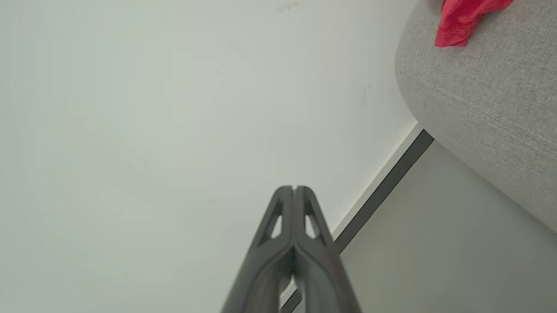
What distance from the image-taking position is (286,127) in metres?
0.684

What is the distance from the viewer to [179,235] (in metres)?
0.782

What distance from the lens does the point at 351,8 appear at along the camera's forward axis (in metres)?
0.592

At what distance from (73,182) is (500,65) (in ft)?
2.510

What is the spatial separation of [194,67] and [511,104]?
526 mm

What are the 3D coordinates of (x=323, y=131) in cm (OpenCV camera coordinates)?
(9.7, -5.4, 69.5)

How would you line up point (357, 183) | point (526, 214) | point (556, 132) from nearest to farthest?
point (556, 132), point (526, 214), point (357, 183)

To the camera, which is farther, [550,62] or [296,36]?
[296,36]

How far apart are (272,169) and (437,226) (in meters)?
0.366

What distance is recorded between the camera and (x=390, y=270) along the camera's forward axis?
26.94 inches

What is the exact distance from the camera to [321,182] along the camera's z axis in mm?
752

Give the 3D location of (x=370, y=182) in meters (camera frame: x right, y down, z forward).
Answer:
(0.220, 0.061, 0.760)

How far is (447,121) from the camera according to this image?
302 mm

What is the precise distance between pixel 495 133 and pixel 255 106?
480mm

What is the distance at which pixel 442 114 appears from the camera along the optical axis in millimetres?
308

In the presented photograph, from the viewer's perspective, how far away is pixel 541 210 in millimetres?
226

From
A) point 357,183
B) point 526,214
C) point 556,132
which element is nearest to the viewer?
point 556,132

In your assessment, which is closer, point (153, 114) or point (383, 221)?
point (153, 114)

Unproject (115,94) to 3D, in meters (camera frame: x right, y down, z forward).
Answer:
(-0.303, -0.115, 0.626)

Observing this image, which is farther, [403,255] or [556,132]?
[403,255]

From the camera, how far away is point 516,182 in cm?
23.4

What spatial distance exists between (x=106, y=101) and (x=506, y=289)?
0.758 metres

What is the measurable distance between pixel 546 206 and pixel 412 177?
0.547m
